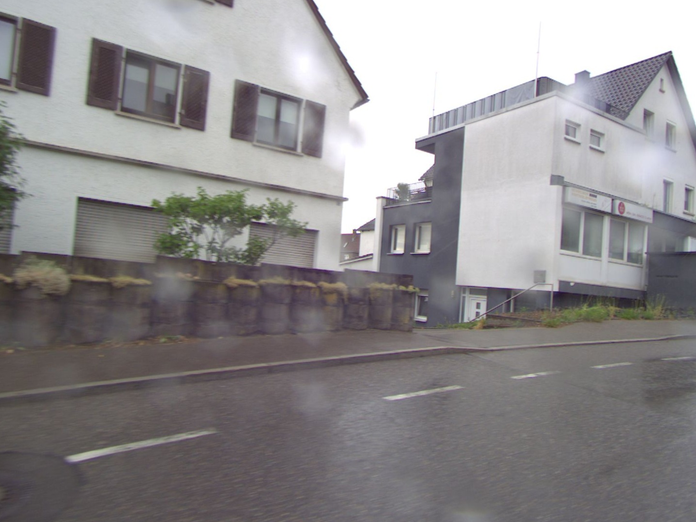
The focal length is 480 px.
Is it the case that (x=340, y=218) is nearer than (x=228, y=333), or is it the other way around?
(x=228, y=333)

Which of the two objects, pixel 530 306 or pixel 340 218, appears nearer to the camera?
pixel 340 218

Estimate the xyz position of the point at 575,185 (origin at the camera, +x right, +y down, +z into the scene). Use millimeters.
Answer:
(7475, -2424, 16256)

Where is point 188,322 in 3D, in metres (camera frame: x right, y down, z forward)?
(-2.43, 0.89, 7.16)

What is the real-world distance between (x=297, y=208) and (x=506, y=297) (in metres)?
9.35

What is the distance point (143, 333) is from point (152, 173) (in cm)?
438

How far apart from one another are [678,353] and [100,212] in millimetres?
10810

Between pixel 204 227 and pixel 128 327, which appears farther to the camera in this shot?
pixel 204 227

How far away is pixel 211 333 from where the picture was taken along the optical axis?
23.4ft

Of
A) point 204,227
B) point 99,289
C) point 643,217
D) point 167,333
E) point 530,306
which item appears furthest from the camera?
point 643,217

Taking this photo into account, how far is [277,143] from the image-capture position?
37.7ft

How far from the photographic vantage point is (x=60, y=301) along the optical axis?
20.2 ft

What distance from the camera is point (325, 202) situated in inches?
477

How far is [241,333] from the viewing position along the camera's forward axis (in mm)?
7404

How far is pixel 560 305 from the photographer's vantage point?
1440cm

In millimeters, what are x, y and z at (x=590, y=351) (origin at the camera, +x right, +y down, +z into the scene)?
(3943, 1417, 8066)

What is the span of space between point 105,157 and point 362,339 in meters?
6.16

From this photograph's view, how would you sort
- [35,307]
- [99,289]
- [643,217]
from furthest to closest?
[643,217]
[99,289]
[35,307]

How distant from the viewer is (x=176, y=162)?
10103mm

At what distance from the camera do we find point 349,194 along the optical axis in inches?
479

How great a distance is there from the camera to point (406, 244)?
869 inches

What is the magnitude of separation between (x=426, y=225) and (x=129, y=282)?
20.6 m

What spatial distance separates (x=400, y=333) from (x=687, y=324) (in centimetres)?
792
